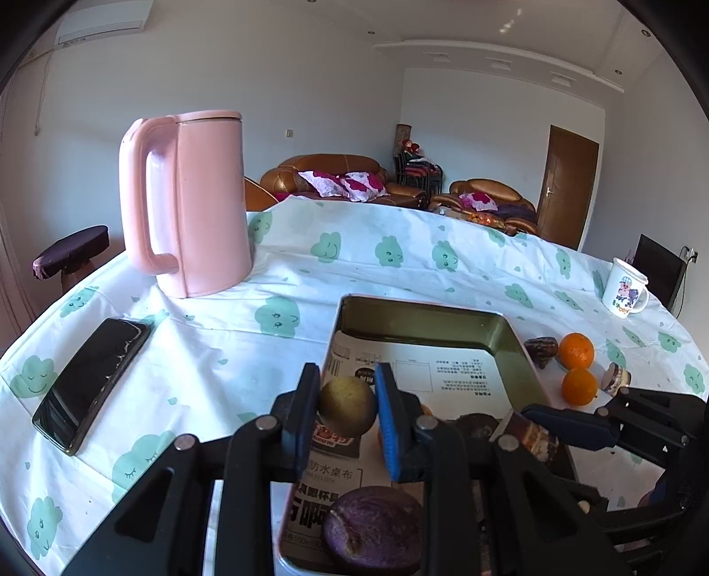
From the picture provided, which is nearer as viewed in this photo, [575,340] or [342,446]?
[342,446]

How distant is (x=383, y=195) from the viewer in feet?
9.976

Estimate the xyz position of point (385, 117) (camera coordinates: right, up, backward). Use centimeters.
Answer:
(62.1, 302.4, -362.4)

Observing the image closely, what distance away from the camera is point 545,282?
16.15 inches

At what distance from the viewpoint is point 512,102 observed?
276.5 centimetres

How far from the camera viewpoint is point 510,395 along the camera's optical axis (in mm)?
185

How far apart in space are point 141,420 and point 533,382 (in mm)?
281

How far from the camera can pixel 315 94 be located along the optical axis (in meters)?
2.473

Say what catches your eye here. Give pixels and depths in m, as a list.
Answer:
- tin tray (510, 336): 0.197 m
- tablecloth (221, 346): 0.217 m
- round yellow-brown fruit (348, 407): 0.100 m
- purple fruit (374, 530): 0.073 m

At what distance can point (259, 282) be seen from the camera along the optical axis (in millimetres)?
319

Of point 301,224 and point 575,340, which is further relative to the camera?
point 301,224

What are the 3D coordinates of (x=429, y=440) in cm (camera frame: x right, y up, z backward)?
(2.4, -4.0, -7.0)

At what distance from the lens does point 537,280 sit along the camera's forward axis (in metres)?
0.407

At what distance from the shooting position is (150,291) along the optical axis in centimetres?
28.5

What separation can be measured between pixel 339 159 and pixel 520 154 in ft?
9.339

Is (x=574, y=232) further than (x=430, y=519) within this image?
Yes

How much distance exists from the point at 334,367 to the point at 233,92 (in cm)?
270.8

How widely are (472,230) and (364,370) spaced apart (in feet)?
1.143
